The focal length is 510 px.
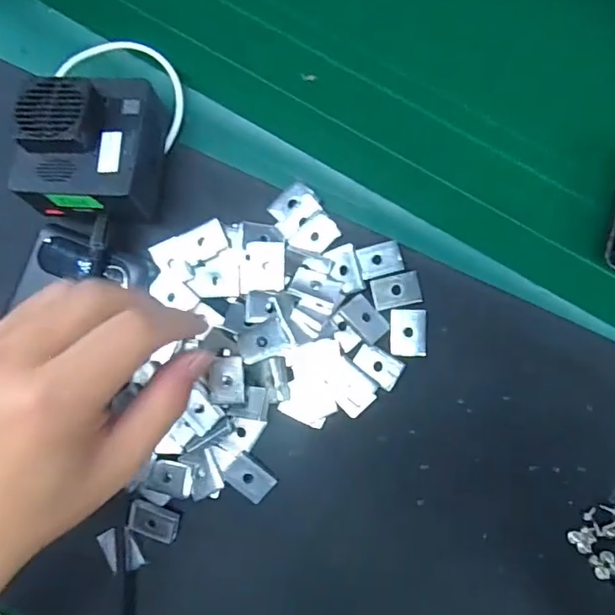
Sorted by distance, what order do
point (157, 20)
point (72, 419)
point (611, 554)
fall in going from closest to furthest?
point (72, 419), point (611, 554), point (157, 20)

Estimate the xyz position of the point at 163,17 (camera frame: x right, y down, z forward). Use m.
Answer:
(-0.098, -0.200, 0.370)

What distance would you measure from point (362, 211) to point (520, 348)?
0.13 meters

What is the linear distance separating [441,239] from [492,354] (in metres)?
0.08

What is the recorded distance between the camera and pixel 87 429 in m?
0.20

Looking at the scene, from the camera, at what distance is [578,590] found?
0.28 m

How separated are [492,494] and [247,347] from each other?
0.553 feet

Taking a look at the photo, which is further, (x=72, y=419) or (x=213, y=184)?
(x=213, y=184)

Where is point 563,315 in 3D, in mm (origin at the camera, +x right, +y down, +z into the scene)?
(154, 5, 298)

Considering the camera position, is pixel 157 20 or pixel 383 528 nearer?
pixel 383 528

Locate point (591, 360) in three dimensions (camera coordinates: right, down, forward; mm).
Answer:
(169, 31, 292)

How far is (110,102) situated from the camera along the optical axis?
0.31 metres

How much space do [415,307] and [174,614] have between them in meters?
0.24

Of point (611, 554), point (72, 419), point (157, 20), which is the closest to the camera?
point (72, 419)

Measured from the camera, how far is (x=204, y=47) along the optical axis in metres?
0.36

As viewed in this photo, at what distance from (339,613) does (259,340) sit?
0.17 m

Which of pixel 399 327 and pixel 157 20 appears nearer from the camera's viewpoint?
pixel 399 327

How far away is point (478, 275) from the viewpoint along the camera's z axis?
0.31 metres

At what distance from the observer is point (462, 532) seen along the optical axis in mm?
294

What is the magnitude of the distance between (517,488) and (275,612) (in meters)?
0.16

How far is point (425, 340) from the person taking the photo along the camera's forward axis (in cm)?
30.5

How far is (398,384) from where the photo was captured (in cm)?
30.5

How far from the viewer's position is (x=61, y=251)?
12.45 inches
